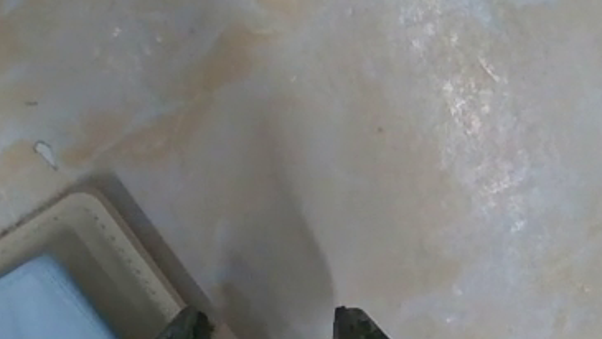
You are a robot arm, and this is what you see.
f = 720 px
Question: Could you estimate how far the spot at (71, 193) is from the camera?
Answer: 152 mm

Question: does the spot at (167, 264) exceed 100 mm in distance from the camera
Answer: Yes

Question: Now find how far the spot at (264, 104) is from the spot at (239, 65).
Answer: 9 mm

